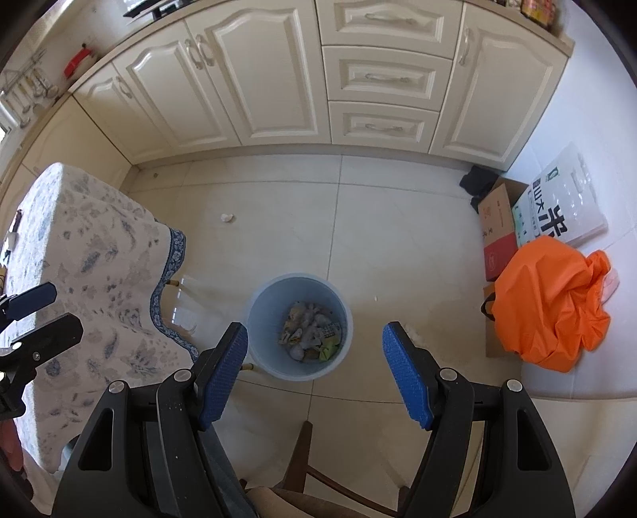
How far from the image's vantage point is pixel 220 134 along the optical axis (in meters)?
0.918

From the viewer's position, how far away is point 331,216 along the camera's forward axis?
89.0 centimetres

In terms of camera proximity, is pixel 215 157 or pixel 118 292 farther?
pixel 215 157

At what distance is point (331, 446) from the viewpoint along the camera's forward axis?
0.616m

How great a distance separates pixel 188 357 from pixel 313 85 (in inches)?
32.47

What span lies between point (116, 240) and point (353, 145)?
90.7 cm

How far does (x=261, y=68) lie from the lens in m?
0.597

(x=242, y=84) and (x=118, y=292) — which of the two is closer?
(x=118, y=292)

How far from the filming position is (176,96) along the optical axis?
69.1cm

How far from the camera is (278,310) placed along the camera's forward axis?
2.152 ft

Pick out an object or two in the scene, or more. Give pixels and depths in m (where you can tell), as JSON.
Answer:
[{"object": "orange bag", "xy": [549, 307]}, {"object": "light blue bin", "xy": [299, 326], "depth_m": 0.710}, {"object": "wooden chair", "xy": [302, 450], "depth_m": 0.466}, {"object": "blue-flowered cloth", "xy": [92, 255]}, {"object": "small white paper scrap", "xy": [227, 218], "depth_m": 0.935}, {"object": "white sack", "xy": [557, 207]}]

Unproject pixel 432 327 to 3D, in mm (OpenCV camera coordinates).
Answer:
(391, 217, 718)

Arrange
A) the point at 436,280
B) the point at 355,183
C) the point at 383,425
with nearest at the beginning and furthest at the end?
the point at 383,425
the point at 436,280
the point at 355,183

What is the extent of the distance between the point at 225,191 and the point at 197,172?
0.245m

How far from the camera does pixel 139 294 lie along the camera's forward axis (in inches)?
12.03

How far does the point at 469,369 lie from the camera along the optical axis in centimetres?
65.1

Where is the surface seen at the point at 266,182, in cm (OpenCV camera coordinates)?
(-19.5, -33.2, 97.9)

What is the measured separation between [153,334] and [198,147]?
39.71 inches
